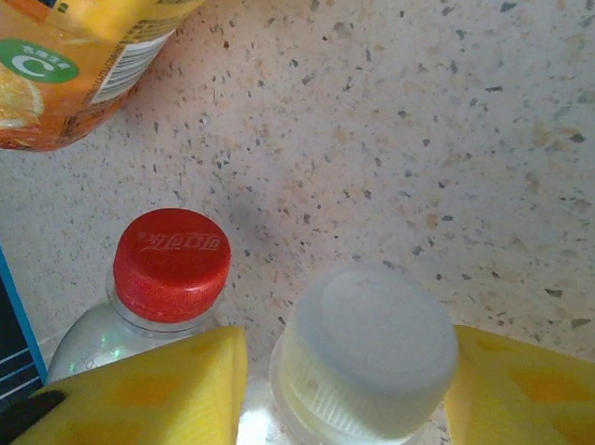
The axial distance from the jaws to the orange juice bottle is 0.9 inches.
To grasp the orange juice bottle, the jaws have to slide left.
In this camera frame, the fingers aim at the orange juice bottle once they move up.
